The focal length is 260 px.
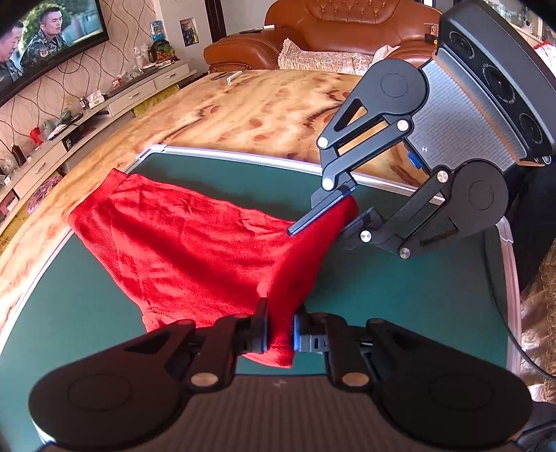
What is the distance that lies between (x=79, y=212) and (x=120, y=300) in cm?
17.2

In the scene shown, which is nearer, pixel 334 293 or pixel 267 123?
pixel 334 293

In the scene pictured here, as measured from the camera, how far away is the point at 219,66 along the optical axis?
1.386 metres

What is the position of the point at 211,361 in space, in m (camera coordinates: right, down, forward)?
(-0.020, 0.035, 0.067)

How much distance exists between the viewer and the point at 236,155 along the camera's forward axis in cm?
36.3

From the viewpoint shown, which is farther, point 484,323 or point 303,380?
point 484,323

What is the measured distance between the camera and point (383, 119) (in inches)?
5.53

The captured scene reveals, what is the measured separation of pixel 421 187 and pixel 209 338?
0.448 ft

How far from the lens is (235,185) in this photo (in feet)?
1.053

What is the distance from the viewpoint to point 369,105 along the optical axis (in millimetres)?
138

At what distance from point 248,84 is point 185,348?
2.481 feet

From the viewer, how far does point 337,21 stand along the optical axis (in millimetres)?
1331

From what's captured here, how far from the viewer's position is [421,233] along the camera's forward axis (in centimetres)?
14.1

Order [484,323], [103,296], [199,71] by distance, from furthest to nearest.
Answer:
[199,71] > [103,296] > [484,323]

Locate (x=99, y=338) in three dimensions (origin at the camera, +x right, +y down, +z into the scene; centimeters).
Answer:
(-18.5, 10.0, 20.1)

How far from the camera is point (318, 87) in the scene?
58.9 cm

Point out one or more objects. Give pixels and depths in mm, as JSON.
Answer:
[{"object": "green table", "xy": [400, 296], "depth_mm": 207}, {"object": "red garment", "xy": [195, 243], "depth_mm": 250}]

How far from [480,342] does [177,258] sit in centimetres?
29.4
